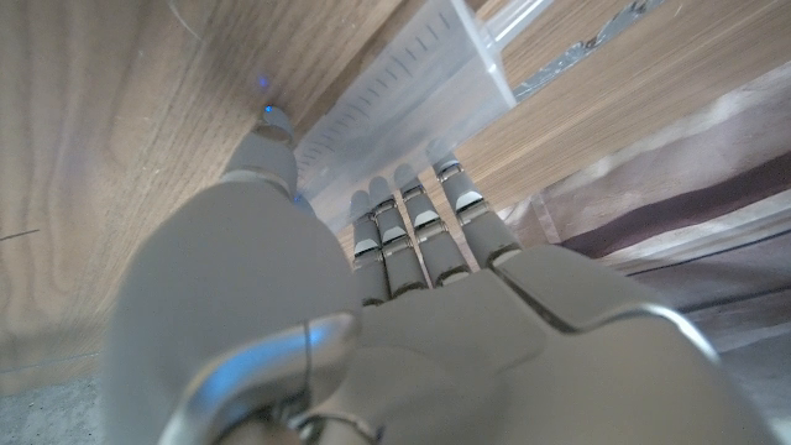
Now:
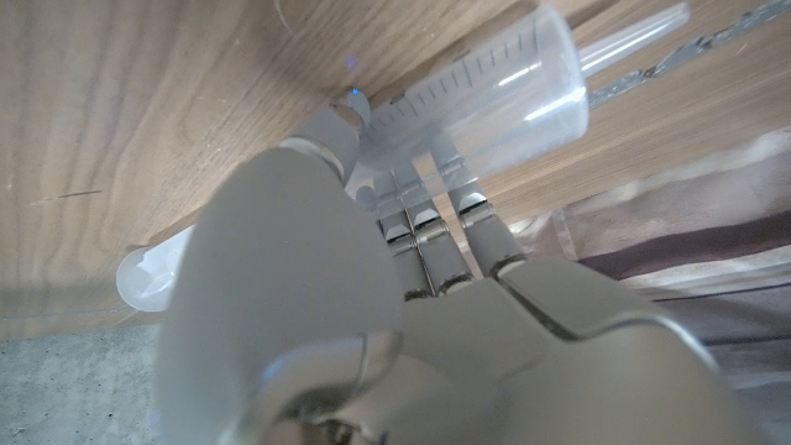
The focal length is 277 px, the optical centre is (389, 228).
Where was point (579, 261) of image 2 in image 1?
[565, 245]
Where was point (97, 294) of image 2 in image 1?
[71, 339]
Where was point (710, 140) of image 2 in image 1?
[669, 106]
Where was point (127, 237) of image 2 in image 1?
[85, 276]
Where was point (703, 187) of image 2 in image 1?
[673, 154]
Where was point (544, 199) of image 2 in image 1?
[518, 185]
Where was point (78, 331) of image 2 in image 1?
[60, 381]
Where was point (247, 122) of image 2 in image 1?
[180, 139]
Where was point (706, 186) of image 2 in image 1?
[675, 152]
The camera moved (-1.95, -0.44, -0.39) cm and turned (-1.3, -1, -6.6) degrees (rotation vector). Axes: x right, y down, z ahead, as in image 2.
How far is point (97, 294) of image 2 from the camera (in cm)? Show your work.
In image 1: (71, 339)
Lens distortion: small, but non-square pixels can throw off triangulation
Estimated depth ≈ 27.5 cm
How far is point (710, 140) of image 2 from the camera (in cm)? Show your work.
In image 1: (669, 106)
Lens distortion: small, but non-square pixels can throw off triangulation
Estimated depth ≈ 25.6 cm
